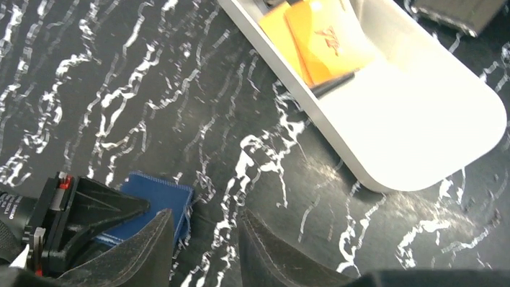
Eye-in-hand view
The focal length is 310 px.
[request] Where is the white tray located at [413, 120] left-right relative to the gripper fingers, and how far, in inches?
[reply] right: 8.4 inches
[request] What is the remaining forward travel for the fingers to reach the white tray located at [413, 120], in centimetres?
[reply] 15.5 centimetres
